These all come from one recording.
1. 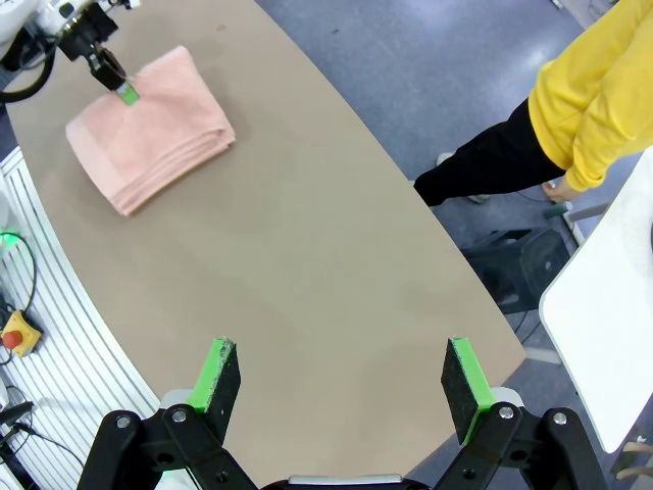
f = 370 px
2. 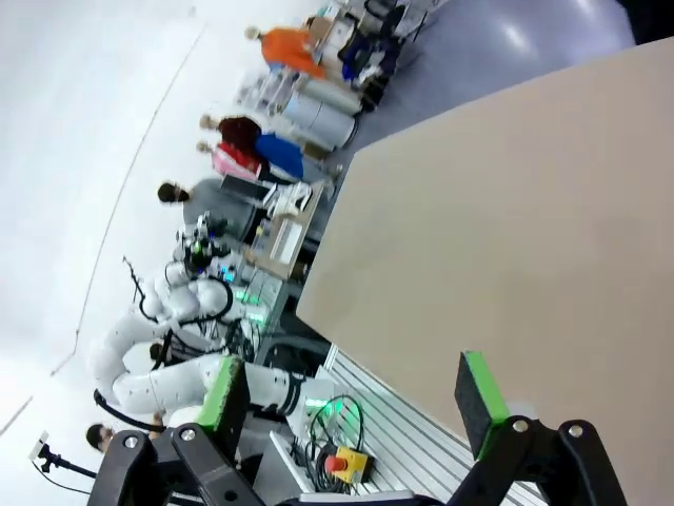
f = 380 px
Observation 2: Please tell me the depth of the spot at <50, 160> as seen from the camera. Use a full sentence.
From where the picture was taken, the spot at <50, 160> is about 345 centimetres away.
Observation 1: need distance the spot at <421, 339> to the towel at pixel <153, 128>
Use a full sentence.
The spot at <421, 339> and the towel at pixel <153, 128> are 59 centimetres apart.
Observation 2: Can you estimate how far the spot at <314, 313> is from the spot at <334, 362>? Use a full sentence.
Measured in 3D, the distance from the spot at <334, 362> to the spot at <314, 313> is 20 centimetres.
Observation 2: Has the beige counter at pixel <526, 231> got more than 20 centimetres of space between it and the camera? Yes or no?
yes
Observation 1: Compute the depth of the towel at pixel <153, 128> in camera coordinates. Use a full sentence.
The range from the camera to the towel at pixel <153, 128> is 53 centimetres.
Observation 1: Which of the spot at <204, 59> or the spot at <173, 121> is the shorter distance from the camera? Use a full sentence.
Weighing the spot at <204, 59> against the spot at <173, 121> for camera distance, the nearer is the spot at <173, 121>.
